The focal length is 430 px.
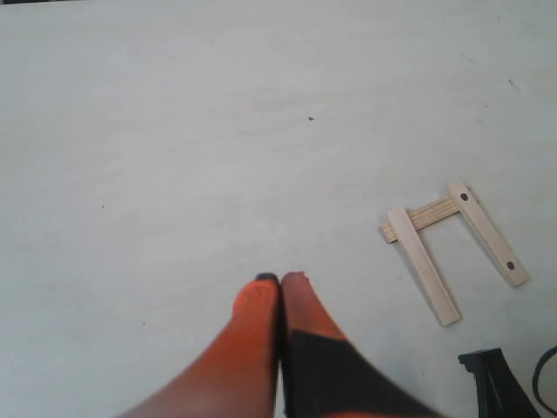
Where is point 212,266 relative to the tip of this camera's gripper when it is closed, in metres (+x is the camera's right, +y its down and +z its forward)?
(-0.057, 0.034, 0.251)

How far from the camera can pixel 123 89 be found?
44.2 centimetres

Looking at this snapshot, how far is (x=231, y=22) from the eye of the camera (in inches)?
20.00

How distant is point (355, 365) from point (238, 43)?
0.469 m

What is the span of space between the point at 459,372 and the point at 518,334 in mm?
69

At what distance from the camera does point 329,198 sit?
16.45 inches

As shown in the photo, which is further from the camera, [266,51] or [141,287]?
[266,51]

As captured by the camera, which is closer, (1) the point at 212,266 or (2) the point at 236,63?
(1) the point at 212,266

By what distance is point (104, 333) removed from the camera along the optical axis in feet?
1.098

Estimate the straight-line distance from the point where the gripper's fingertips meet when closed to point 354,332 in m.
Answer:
0.265

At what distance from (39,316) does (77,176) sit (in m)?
0.124

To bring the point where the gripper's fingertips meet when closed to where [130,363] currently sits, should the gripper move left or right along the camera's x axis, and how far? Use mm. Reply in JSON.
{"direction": "left", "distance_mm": 112}

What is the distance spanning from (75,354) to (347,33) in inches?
17.48

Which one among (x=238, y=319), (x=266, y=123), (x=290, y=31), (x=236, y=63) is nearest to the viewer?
(x=238, y=319)

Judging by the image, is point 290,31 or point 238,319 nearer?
point 238,319

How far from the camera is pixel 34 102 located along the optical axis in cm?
42.0

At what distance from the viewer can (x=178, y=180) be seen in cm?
40.4

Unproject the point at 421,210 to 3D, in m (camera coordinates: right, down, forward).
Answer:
(0.141, 0.020, 0.419)

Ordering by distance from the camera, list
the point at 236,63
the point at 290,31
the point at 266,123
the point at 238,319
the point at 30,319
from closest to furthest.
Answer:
the point at 238,319
the point at 30,319
the point at 266,123
the point at 236,63
the point at 290,31

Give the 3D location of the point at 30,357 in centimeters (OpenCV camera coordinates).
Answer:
(-18.2, 12.4, 32.0)

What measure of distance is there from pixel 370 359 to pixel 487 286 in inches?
5.29

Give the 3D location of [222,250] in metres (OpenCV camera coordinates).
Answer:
(-0.048, 0.054, 0.378)

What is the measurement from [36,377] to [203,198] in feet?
0.610

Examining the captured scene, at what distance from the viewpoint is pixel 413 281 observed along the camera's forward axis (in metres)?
0.390

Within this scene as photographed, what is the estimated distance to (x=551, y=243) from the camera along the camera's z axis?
42.9 centimetres

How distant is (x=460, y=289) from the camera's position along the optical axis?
1.285 feet

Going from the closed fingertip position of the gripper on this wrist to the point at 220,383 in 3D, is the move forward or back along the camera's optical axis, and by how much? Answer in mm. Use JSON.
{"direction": "back", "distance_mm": 52}
